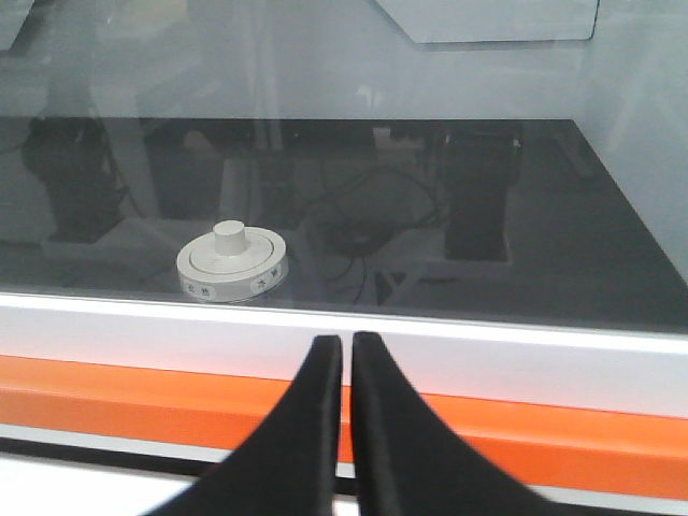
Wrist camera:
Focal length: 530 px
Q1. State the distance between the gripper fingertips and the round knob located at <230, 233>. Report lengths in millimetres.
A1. 246 millimetres.

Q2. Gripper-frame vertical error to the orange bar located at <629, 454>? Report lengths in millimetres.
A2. 104 millimetres down.

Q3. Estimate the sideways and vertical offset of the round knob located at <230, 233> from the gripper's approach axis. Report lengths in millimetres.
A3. 73 millimetres to the left, 52 millimetres down.

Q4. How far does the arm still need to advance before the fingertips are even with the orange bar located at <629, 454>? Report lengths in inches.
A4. 3.4 inches.

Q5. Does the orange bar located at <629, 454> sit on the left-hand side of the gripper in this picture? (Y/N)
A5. N.

